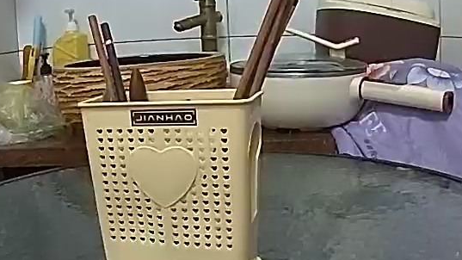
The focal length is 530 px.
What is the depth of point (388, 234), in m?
0.52
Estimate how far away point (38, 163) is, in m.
1.02
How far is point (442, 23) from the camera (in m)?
1.31
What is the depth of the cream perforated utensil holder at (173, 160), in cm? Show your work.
Real size ≈ 13.6 cm
Edges: (94, 192), (257, 188)
Size in the image = √((257 − 94)² + (192 − 188)²) = 163 px
Distance from the camera = focal length × real size ÷ size in the image = 530 × 13.6 ÷ 163 = 44.2 cm
